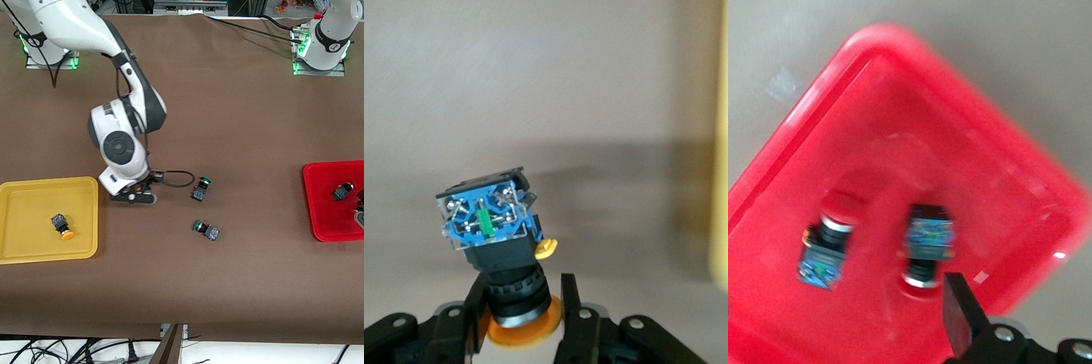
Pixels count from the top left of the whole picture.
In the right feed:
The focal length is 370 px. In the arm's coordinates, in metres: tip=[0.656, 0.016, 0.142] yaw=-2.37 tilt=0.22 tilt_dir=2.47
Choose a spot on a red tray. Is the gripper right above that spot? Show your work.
Red tray: at (932, 127)
Where the gripper would land: (841, 162)
Offset right in the picture: about 0.075 m
Offset up in the picture: about 0.027 m
Picture right, in the arm's axes = (cos(yaw), sin(yaw)) = (cos(-2.37), sin(-2.37)) = (-0.717, -0.697)
Picture up, in the arm's axes = (-sin(yaw), cos(yaw)) = (0.697, -0.717)
Move = offset right * picture right + offset up * picture up = 0.075 * (-0.717, -0.697) + 0.027 * (0.697, -0.717) = (-0.035, -0.072) m
Target = tip + move = (0.656, 0.016) + (-0.035, -0.072) = (0.621, -0.056) m
Distance to move = sqrt((-0.035)^2 + (-0.072)^2) = 0.080 m
Lined up (within 0.02 m)? 0.080 >= 0.02, so no
